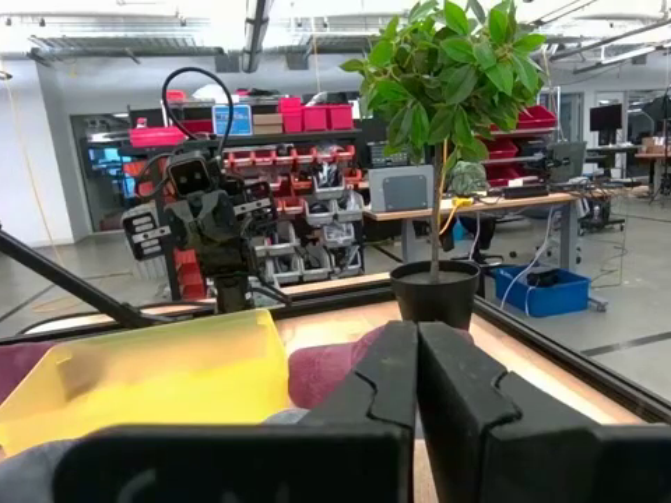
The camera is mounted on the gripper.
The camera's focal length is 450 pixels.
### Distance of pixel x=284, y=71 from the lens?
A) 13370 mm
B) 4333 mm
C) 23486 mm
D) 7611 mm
B)

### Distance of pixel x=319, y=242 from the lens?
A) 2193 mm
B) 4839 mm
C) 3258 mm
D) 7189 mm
A)

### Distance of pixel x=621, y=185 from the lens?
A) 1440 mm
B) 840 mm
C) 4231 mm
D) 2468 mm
D)

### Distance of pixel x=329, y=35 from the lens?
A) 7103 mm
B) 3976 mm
B)

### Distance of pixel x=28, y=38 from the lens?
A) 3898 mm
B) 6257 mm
A)

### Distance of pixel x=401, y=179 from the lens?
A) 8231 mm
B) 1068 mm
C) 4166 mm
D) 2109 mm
D)

